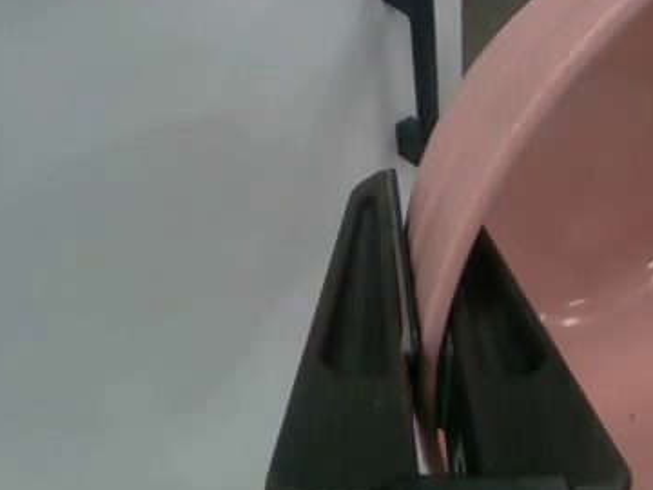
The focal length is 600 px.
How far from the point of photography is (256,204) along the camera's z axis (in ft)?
0.879

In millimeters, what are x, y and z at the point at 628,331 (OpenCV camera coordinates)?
(82, 23, 157)

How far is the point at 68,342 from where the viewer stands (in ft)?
0.837

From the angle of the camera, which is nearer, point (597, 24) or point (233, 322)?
point (597, 24)

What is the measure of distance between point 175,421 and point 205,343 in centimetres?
5.5

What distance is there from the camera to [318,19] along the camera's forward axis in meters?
0.228

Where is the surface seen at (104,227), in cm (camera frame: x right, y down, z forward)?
(-8.4, -0.7, 23.2)

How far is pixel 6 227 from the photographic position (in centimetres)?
21.1

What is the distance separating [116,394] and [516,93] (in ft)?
0.856

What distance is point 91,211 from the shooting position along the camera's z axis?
0.738ft

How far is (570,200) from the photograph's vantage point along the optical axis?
5.64 inches

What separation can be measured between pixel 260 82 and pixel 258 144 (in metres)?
0.027

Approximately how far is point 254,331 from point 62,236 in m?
0.122

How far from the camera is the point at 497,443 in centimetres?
6.7

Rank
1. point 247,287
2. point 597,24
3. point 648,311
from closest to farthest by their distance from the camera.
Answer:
point 597,24
point 648,311
point 247,287

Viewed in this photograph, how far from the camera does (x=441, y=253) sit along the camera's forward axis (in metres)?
0.081

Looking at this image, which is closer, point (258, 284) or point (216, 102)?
point (216, 102)

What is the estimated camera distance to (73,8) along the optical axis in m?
0.180

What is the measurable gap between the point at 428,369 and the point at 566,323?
0.297 feet

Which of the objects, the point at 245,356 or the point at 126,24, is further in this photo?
the point at 245,356

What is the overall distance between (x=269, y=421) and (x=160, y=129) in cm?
22.5

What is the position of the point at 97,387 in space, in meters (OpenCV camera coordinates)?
(-0.104, 0.065, 0.280)

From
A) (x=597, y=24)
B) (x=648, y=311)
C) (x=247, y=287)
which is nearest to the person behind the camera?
(x=597, y=24)
